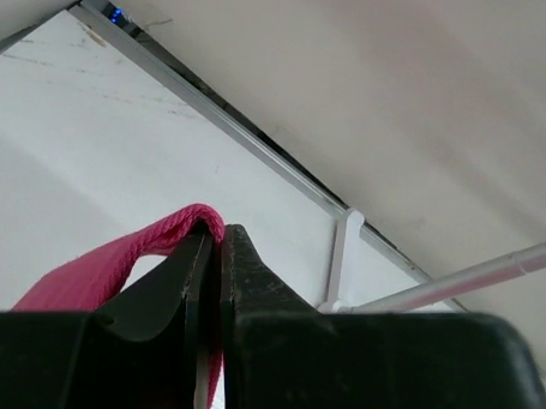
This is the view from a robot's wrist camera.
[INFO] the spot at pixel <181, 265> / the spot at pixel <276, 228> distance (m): 0.548
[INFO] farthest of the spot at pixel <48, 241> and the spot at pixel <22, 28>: spot at pixel <22, 28>
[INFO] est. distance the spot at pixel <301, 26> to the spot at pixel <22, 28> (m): 0.363
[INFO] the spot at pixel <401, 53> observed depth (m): 0.579
